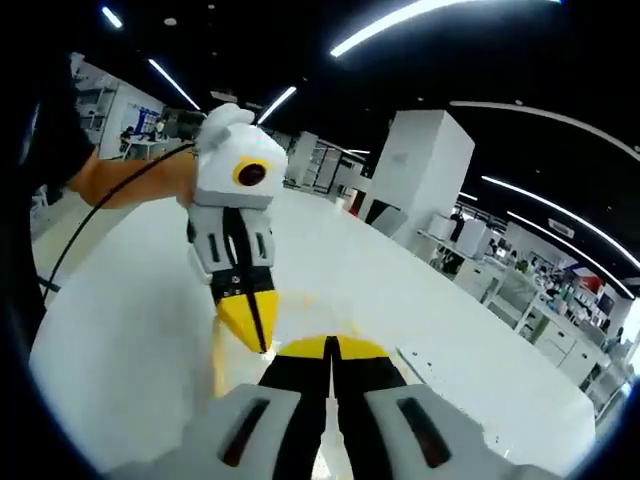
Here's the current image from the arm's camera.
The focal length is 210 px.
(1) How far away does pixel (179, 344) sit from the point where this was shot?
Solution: The camera is 18.2 cm from pixel (179, 344).
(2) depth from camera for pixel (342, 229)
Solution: Around 101.0 cm.
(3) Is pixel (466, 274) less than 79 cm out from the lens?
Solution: nope
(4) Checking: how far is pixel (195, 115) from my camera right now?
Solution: 453.7 cm, roughly.
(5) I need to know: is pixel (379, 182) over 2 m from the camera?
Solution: yep
